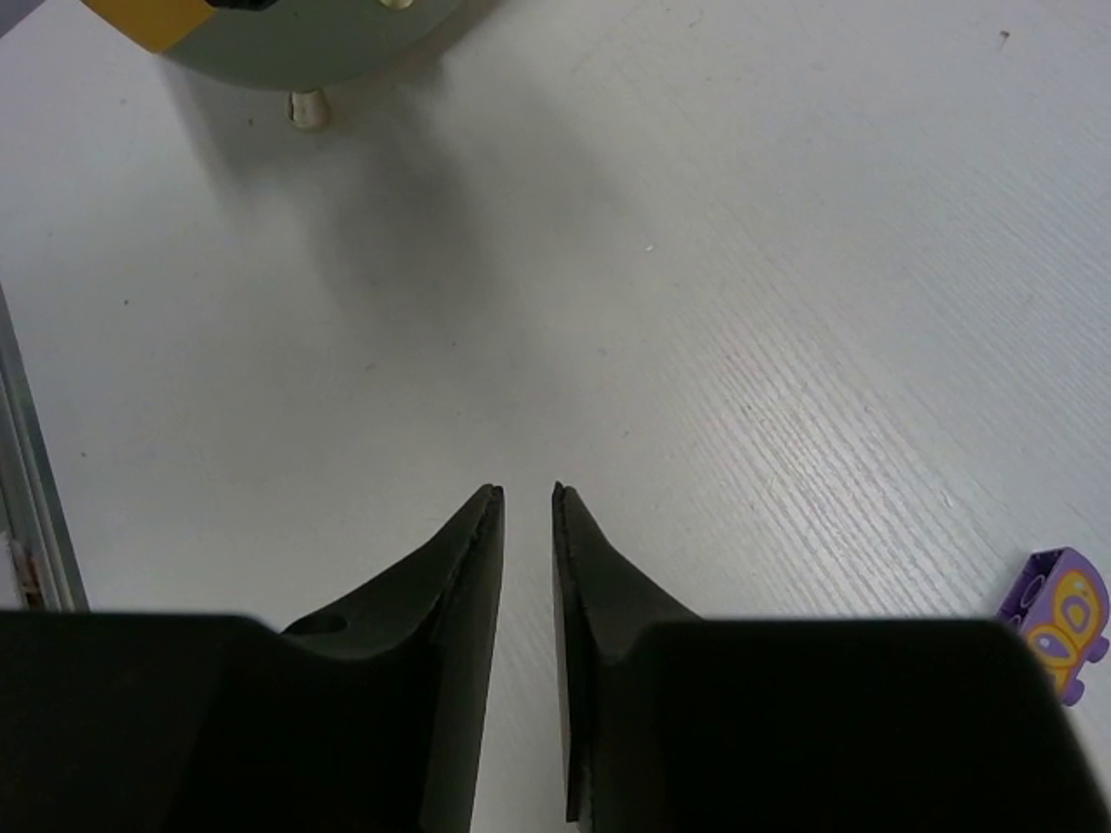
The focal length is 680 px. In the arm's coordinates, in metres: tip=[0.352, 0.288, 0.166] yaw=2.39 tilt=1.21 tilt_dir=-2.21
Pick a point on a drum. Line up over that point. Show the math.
Drum: at (278, 44)
Spot straight below the gripper: (637, 570)
Error right in the image ~ -0.159 m
Error up in the image ~ 0.249 m
Image right, in the arm's axes = (cos(yaw), sin(yaw)) = (cos(2.39), sin(2.39)) = (-0.731, 0.683)
Image up, in the arm's axes = (-sin(yaw), cos(yaw)) = (-0.683, -0.731)
Move = error right * image right + error up * image up = -0.159 * (-0.731, 0.683) + 0.249 * (-0.683, -0.731) = (-0.054, -0.291) m
Target = tip + move = (0.352, 0.288) + (-0.054, -0.291) = (0.298, -0.003) m
Distance to move = sqrt((-0.054)**2 + (-0.291)**2) = 0.296 m
Lined up to begin with (within 0.02 m)? 0.296 >= 0.02, so no
